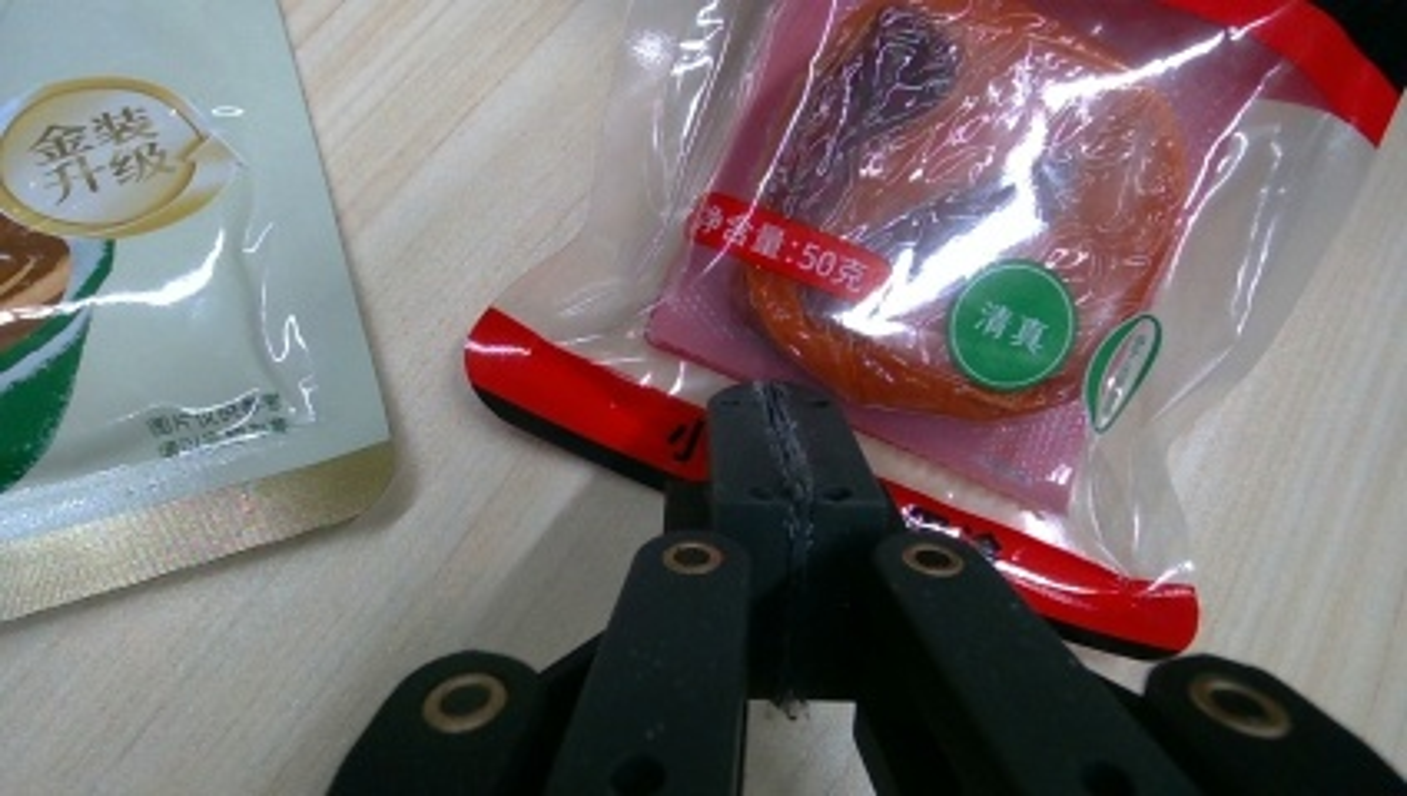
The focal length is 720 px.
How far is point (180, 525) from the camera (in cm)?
10.0
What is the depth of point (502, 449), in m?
0.111
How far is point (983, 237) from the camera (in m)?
0.101
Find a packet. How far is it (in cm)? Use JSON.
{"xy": [970, 210], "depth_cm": 10.0}
